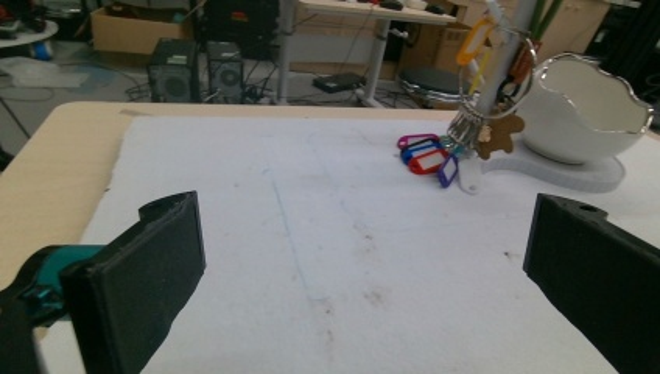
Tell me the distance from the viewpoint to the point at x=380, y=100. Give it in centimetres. I'd estimate 230.3 cm.
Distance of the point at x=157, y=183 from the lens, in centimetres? Maybe 28.2 cm.
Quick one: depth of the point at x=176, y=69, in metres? About 1.333 m from the camera.
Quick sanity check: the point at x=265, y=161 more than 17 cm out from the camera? yes
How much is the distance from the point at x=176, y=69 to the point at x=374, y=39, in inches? Looks like 44.3 in.
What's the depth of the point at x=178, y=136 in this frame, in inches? I'd estimate 13.6 in.
